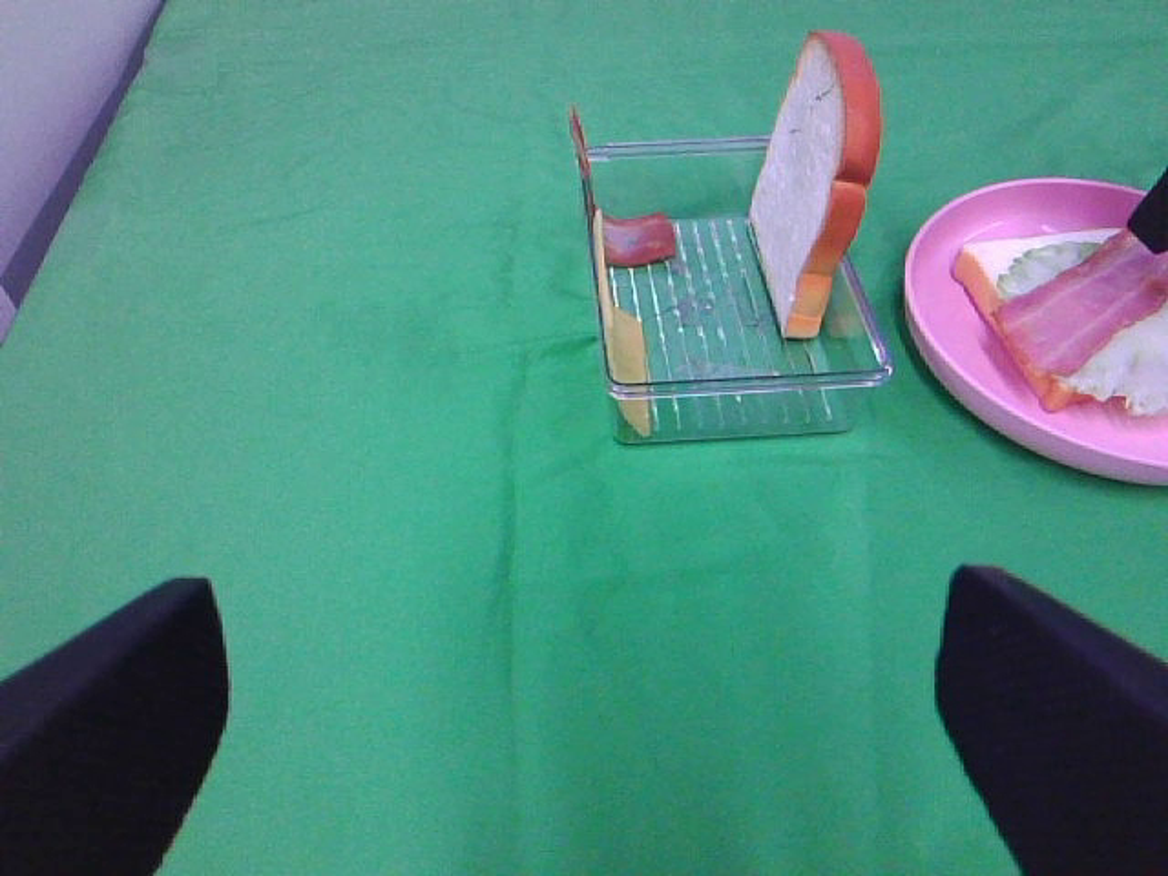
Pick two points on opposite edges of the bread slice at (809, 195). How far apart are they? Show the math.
True span ≈ 13.9 cm
Opposite edges: (775, 310), (857, 41)
Span in the image = √((857 − 775)² + (310 − 41)²) = 281 px
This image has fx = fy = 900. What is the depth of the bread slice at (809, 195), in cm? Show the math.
Depth = focal length × true span ÷ span in the image = 900 × 13.9 ÷ 281 = 44.5 cm
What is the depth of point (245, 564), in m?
0.402
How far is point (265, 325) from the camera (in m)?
0.498
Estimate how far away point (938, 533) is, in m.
0.414
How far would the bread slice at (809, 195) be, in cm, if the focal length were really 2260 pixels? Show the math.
Depth = focal length × true span ÷ span in the image = 2260 × 13.9 ÷ 281 = 111.8 cm
